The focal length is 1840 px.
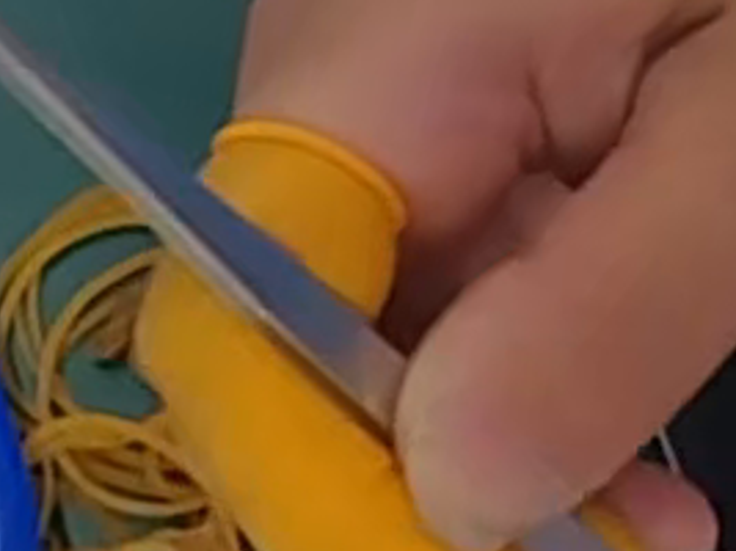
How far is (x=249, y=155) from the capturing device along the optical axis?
0.573 ft

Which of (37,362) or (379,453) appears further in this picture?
(37,362)

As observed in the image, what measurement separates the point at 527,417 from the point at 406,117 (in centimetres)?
3.1

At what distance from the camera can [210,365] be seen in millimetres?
171

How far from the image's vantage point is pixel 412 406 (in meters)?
0.171

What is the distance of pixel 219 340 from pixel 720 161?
0.053m

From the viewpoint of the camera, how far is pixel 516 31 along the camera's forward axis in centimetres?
18.2

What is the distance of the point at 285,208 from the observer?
0.173m

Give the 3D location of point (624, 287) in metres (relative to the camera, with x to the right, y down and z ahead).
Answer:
(0.024, 0.001, 0.174)

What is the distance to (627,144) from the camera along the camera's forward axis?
188 millimetres

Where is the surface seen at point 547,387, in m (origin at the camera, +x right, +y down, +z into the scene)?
(0.016, 0.010, 0.171)

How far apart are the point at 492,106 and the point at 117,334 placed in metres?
0.140

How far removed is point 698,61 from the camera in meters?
0.190

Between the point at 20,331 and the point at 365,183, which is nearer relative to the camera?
the point at 365,183

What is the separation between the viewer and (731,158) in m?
0.184

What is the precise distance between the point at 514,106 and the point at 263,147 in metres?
0.027

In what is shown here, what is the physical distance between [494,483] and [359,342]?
0.018 metres

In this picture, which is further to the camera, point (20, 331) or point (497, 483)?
point (20, 331)

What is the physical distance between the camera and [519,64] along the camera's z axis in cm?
18.3

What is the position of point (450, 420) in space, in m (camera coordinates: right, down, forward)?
(0.008, 0.013, 0.170)
